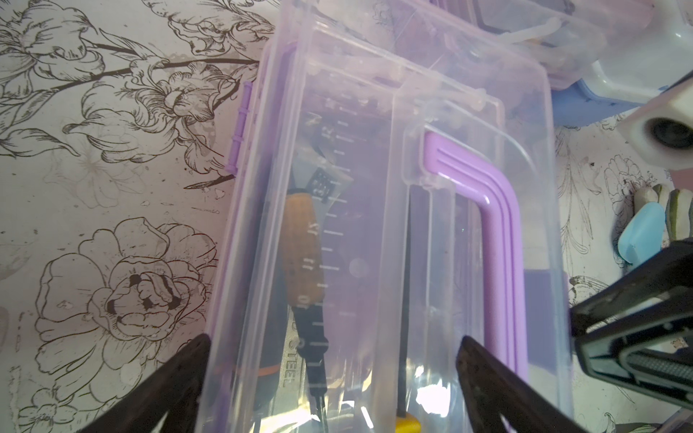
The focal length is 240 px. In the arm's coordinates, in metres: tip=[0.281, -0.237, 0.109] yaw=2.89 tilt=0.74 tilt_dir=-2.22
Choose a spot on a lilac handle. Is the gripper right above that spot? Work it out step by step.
Lilac handle: at (495, 232)
Spot straight below the gripper: (293, 307)
Offset right in the picture ~ 0.059 m
Offset up in the picture ~ 0.042 m
Picture right, in the arm's axes = (cos(yaw), sin(yaw)) = (cos(2.89), sin(2.89)) = (-0.969, 0.249)
Picture up, in the arm's axes = (-sin(yaw), cos(yaw)) = (-0.249, -0.969)
Move = offset right * picture right + offset up * picture up = 0.059 * (-0.969, 0.249) + 0.042 * (-0.249, -0.969) = (-0.068, -0.026) m
New position = tip + move = (0.281, -0.237) + (-0.068, -0.026) = (0.213, -0.263) m
Length of the move = sqrt((-0.068)**2 + (-0.026)**2) = 0.073 m
Lined up (within 0.02 m)? 0.073 >= 0.02, so no
